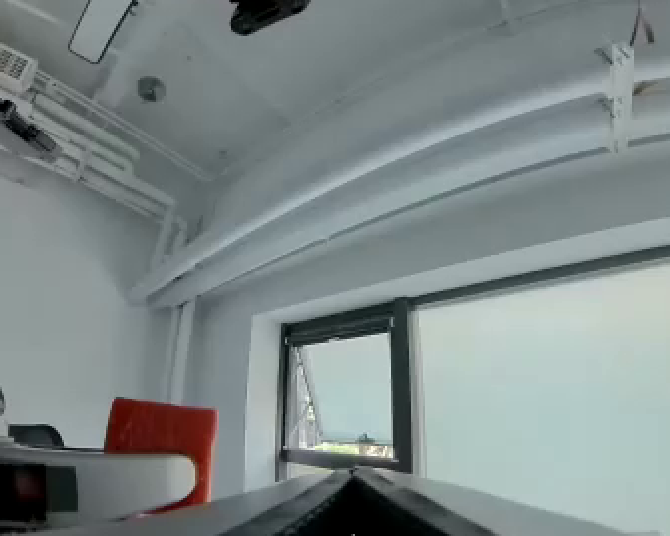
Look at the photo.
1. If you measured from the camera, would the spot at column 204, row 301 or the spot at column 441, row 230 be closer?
spot at column 441, row 230
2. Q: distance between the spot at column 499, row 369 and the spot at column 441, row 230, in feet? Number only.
2.3
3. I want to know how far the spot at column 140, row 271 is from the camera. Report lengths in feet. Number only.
7.8
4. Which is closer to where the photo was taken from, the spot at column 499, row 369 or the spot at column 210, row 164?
spot at column 499, row 369
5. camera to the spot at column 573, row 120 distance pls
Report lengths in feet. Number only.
2.6
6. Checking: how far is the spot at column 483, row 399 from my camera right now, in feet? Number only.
4.0
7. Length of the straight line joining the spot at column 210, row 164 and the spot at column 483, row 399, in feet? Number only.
9.4
